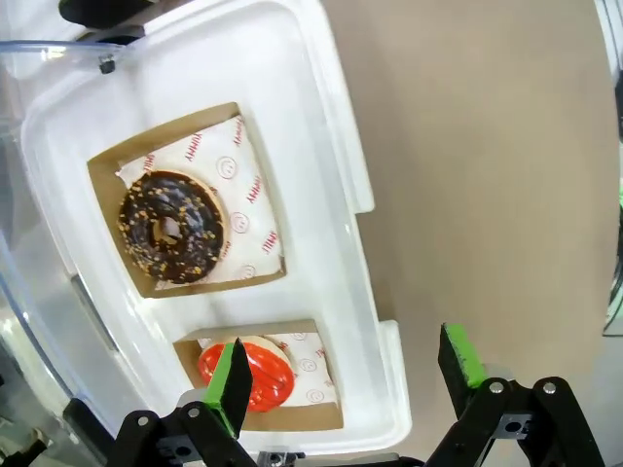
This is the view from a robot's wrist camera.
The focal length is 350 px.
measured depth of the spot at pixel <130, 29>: 7.6 inches.
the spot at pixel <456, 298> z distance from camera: 11.5 inches.
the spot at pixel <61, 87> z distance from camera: 9.2 inches.
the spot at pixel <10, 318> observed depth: 6.7 inches.
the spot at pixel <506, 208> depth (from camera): 10.2 inches.
